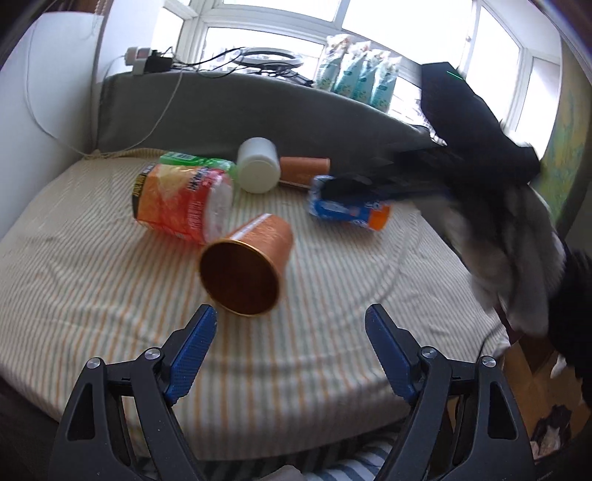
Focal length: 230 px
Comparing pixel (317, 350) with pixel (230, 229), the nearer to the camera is pixel (317, 350).
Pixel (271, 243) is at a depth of 6.8 in.
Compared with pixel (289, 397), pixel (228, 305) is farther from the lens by 1.7 in.
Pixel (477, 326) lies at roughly 9.1 in from the camera.
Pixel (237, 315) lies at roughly 7.3 in from the camera.
